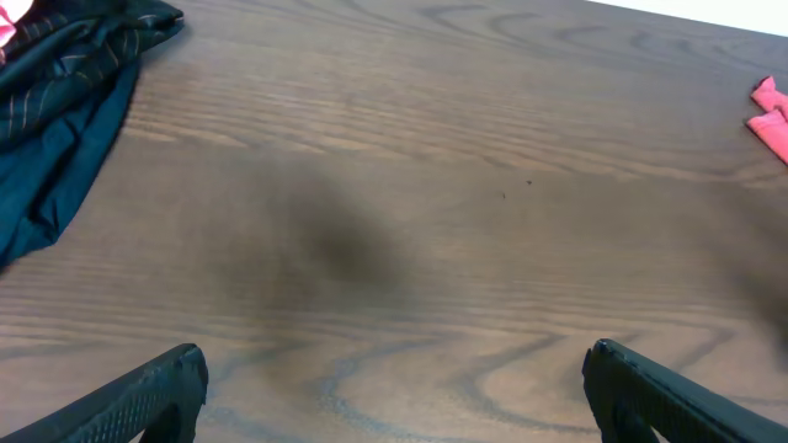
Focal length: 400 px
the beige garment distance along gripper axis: can't see any beige garment
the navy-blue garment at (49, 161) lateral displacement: 26.1 cm left
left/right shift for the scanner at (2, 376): not visible
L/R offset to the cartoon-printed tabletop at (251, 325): no cartoon-printed tabletop in this image
